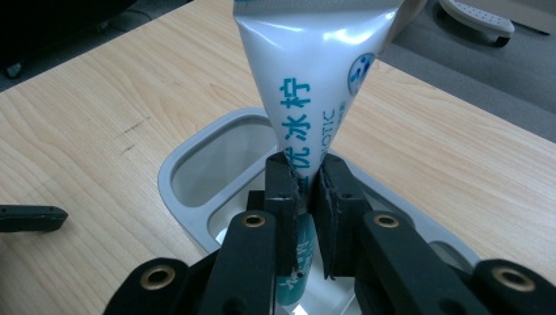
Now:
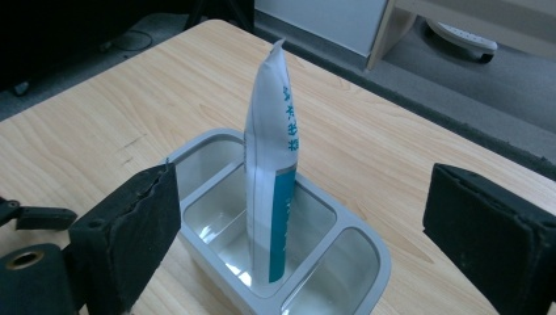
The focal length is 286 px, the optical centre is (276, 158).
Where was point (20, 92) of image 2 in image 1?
[12, 74]
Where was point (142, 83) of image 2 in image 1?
[143, 59]
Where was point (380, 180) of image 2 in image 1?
[422, 172]
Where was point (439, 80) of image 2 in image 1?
[452, 65]
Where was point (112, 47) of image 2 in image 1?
[108, 28]
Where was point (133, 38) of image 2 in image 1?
[130, 18]
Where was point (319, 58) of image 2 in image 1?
hidden
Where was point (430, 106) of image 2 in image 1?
hidden
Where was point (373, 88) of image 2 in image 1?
hidden
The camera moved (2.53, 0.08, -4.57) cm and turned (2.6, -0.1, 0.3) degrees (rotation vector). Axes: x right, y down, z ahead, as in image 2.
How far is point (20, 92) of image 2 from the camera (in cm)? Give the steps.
Match in image 1: (12, 74)
Lens distortion: small
With the camera's turn undone = (12, 74) rotated by (-2.6, 0.1, -0.3) degrees = (16, 89)
Disparity in x = 16 − 20 = -4 px, too small to triangulate
Depth by eye ≈ 123.4 cm
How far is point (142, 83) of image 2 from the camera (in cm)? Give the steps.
Match in image 1: (143, 59)
Lens distortion: small
With the camera's turn undone = (143, 59) rotated by (-2.6, 0.1, -0.3) degrees = (145, 74)
Disparity in y = 74 − 83 = -9 px, too small to triangulate
Depth by eye ≈ 40.4 cm
